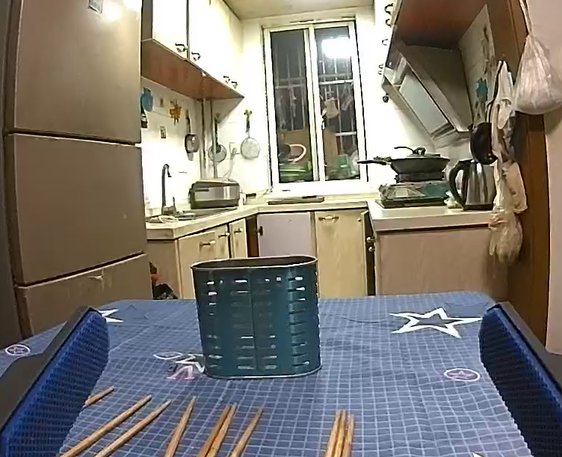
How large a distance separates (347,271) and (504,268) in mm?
1599

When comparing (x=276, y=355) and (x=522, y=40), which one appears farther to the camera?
(x=522, y=40)

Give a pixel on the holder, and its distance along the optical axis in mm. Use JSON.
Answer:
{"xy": [257, 319], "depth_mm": 540}

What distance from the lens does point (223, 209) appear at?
3123 millimetres

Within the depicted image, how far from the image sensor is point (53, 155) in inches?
40.38

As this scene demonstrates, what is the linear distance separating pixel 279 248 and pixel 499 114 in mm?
2057

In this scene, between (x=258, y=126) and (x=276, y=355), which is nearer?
(x=276, y=355)

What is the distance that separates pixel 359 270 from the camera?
10.327ft

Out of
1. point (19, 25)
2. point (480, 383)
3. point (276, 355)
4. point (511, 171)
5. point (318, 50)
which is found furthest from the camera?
point (318, 50)

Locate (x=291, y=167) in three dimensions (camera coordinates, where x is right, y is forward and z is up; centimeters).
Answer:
(8.3, 379.0, 50.4)

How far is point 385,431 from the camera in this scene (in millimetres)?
391

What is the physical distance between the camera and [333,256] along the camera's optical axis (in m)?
3.181

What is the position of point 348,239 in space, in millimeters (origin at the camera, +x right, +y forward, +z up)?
(459, 3127, -80)

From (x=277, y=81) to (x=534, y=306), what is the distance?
9.472 ft

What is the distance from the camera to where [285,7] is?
3.344m

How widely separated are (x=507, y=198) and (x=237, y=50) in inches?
103.44

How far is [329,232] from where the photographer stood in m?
3.166

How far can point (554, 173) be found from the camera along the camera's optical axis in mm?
1310
